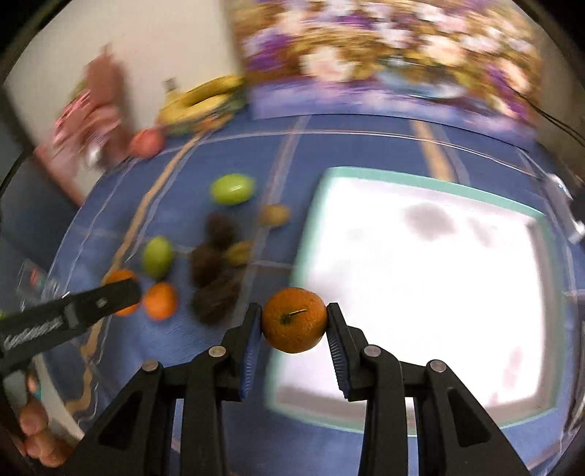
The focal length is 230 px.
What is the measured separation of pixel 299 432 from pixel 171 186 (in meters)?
0.38

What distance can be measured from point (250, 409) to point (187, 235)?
0.21 m

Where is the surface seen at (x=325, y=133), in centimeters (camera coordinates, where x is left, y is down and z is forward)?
(-5.2, -17.9, 30.6)

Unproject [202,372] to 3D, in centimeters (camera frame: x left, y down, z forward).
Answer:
(2.9, 4.0, 6.2)

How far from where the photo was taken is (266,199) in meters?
0.26

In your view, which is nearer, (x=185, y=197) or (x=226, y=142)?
(x=185, y=197)

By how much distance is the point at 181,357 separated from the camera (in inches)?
7.32

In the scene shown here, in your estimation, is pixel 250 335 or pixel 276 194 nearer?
pixel 250 335

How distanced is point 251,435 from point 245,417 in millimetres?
18

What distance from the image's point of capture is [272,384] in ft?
0.46

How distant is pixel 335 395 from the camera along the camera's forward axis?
0.15 meters

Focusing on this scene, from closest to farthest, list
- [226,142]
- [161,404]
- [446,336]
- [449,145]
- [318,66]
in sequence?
1. [161,404]
2. [446,336]
3. [449,145]
4. [318,66]
5. [226,142]

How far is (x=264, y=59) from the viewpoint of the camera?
0.920 ft

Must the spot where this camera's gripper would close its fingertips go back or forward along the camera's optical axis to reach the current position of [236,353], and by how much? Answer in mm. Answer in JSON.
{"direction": "back", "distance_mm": 54}

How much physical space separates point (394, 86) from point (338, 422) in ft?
1.44

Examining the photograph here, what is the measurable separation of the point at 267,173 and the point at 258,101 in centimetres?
18.9

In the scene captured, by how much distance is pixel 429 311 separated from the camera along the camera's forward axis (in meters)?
0.16

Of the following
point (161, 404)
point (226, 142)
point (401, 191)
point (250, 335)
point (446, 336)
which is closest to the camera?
point (161, 404)

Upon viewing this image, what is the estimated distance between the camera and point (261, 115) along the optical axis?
1.212 ft

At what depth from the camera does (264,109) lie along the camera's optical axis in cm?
35.9

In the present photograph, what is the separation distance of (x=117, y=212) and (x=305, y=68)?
1.429ft

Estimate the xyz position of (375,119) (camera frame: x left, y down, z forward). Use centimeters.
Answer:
(-14.0, -22.1, 31.1)

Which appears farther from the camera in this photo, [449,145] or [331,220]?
[449,145]

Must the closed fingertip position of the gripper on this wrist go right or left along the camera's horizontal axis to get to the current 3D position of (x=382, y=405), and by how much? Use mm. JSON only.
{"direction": "right", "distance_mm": 25}

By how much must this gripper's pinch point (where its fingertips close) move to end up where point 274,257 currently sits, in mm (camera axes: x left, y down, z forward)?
(19, -31, 93)

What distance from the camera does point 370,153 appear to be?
0.864 ft

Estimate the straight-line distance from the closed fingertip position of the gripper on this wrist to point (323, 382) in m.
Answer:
0.08
